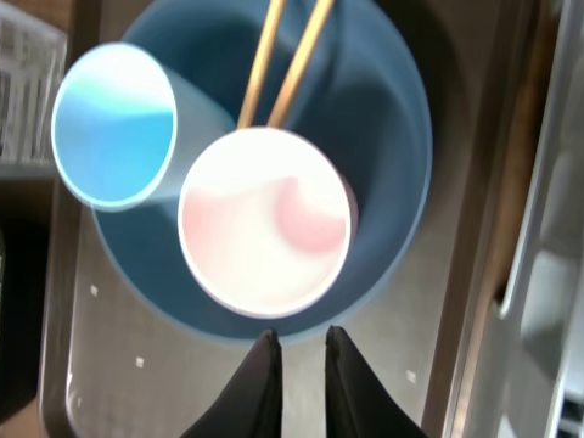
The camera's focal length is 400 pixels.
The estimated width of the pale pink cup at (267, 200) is seventy-eight millimetres.
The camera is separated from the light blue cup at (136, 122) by two hundred twenty millimetres.
